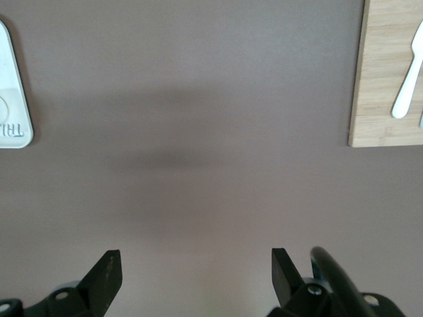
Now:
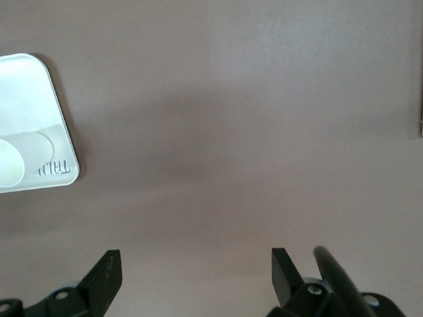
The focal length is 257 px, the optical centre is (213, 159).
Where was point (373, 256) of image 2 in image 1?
[299, 248]
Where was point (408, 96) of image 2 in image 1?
[340, 107]
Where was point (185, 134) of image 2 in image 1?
[138, 114]
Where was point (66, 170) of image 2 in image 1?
[19, 134]
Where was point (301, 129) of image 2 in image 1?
[245, 123]
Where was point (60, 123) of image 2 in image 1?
[17, 87]
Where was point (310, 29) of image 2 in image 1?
[260, 33]
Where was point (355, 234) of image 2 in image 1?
[285, 227]
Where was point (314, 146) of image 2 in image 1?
[256, 141]
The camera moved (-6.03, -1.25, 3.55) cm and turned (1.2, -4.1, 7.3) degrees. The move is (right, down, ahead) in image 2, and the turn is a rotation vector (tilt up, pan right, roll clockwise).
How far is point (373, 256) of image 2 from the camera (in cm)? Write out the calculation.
Same point in image 1: (299, 248)
Lens distortion: small
Corrected for the turn = (299, 248) rotated by (-1.2, 4.1, -7.3) degrees = (332, 243)
Parallax in x = 332 - 373 = -41 px
Pixels from centre = 332 - 213 = 119 px
Depth = (focal length · move right - pixels from centre · move ahead) / parallax = (257 · (-6.03) - 119 · 3.55) / (-41) = (-1549.71 - 422.45) / (-41) = -1972.16 / (-41) = 48.1 cm
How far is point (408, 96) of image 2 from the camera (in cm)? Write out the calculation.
Same point in image 1: (340, 107)
Lens distortion: small
Corrected for the turn = (340, 107) rotated by (-1.2, 4.1, -7.3) degrees = (355, 93)
Parallax in x = 355 - 408 = -53 px
Pixels from centre = 355 - 213 = 142 px
Depth = (focal length · move right - pixels from centre · move ahead) / parallax = (257 · (-6.03) - 142 · 3.55) / (-53) = (-1549.71 - 504.1) / (-53) = -2053.81 / (-53) = 38.8 cm
